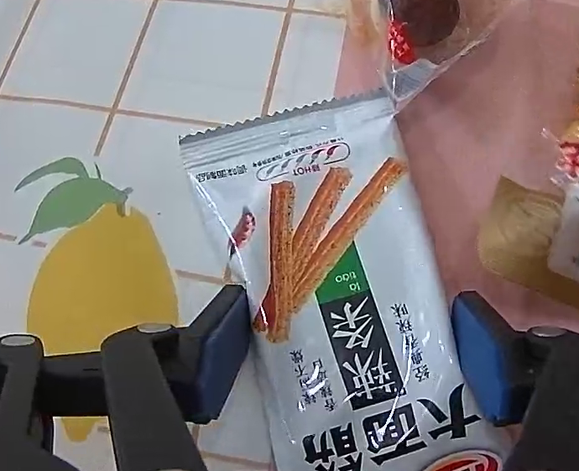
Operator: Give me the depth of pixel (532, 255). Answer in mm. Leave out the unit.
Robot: 157
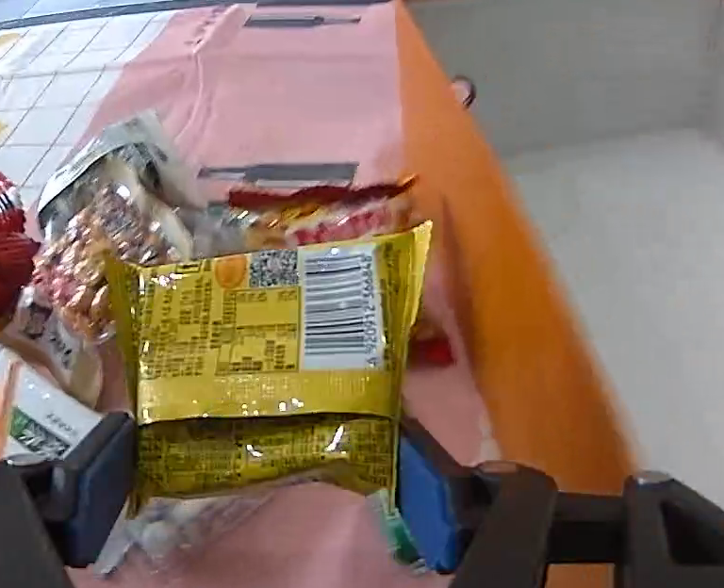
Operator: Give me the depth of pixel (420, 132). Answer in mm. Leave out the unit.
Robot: 347
